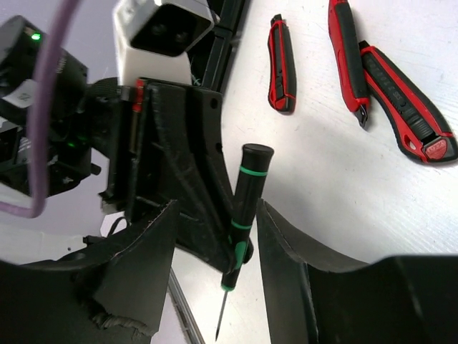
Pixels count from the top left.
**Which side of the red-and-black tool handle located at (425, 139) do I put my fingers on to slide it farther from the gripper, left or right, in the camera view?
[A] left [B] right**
[A] left

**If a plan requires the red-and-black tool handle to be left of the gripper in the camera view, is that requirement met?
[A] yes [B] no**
[B] no

